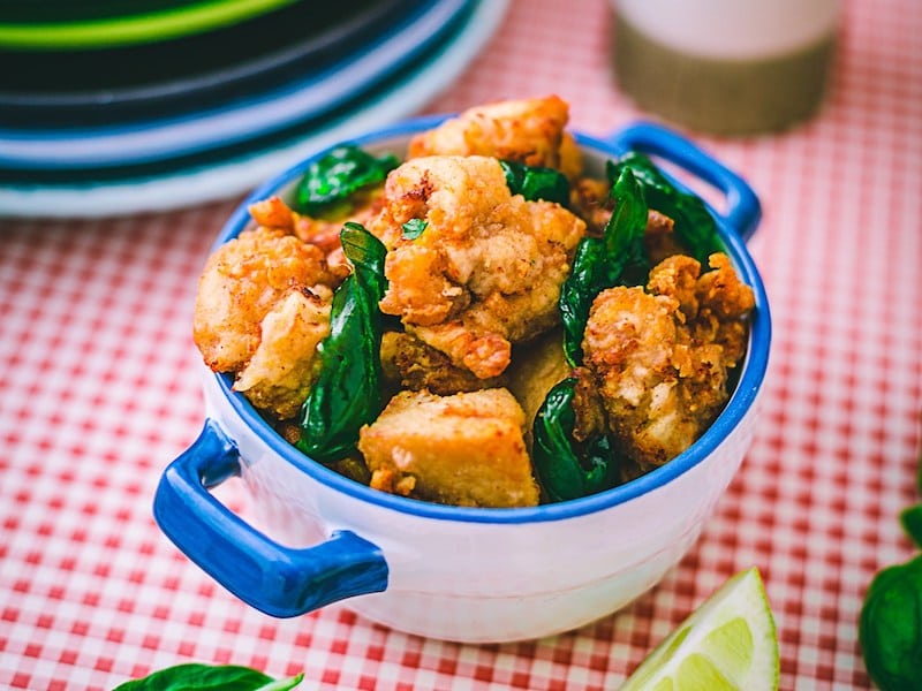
Roughly how far is the blue rim of bowl at (543, 510) from the blue bowl handle at (252, 548) in the actual scene, in mm?
~63 millimeters
What's the distance between the spot at pixel (38, 547) and the fried chicken piece at (473, 258), in mm?
~152 millimeters
Find the distance between the spot at pixel (89, 121) and the camera. (Unit: mm)
~525 millimeters
In this picture, how far from the camera is the white ceramic bowl at (458, 541), in mm?
~392 millimeters
How far away does the fried chicken piece at (473, 258) sit from the point where this was shot, in mm?
~411 millimeters
What is the direct line distance between the white ceramic bowl at (458, 541) and the spot at pixel (89, 121), in mm?
~203 millimeters
